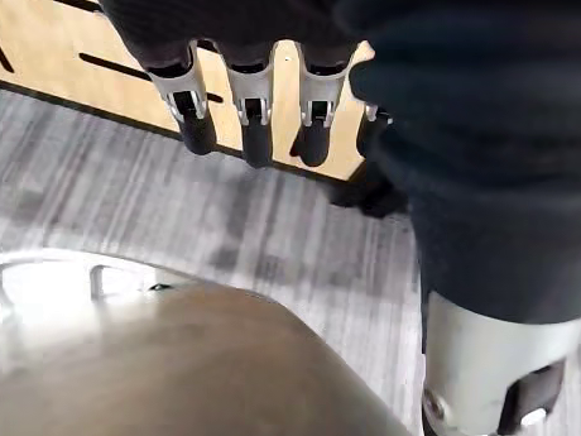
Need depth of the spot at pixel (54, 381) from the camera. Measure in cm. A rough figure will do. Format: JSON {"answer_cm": 11}
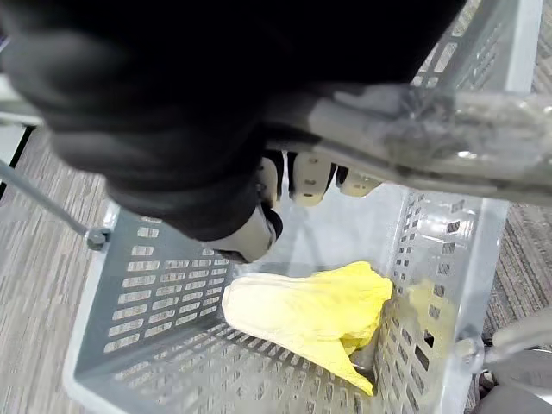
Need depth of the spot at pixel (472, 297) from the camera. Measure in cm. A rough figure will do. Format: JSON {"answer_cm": 12}
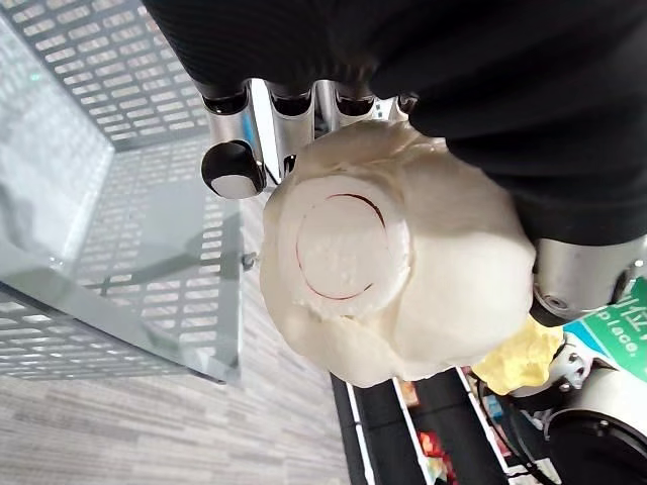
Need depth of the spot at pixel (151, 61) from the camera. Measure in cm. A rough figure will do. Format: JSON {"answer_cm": 28}
